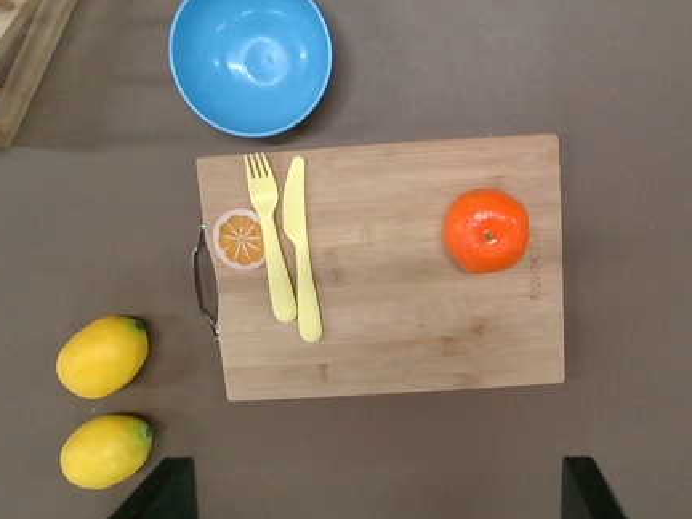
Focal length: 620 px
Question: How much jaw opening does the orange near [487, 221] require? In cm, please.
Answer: 7.0 cm.

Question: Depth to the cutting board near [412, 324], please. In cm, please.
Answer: 59.3 cm.

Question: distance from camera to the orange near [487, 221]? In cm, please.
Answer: 51.9 cm.

